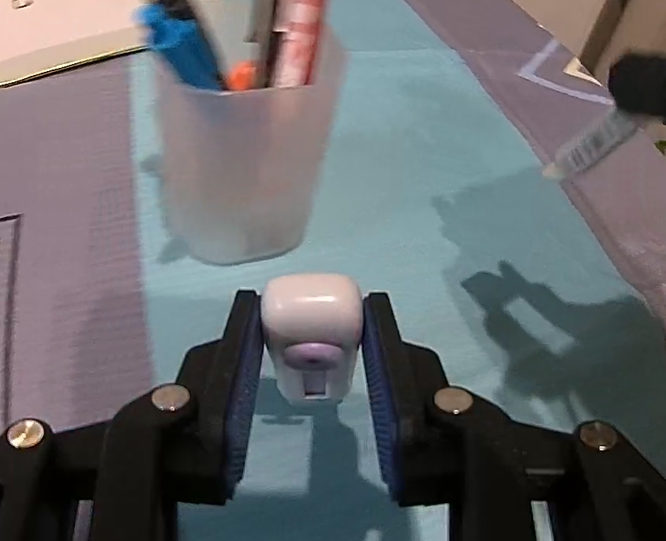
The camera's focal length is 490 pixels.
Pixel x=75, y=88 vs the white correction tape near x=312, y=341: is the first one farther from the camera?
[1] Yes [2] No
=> 1
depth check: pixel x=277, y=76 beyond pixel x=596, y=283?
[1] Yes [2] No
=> 2
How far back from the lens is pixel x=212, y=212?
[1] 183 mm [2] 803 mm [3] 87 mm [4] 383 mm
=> 1
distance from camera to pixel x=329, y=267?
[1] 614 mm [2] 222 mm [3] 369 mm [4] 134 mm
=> 2
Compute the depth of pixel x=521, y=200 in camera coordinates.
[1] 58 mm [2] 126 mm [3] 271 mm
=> 3
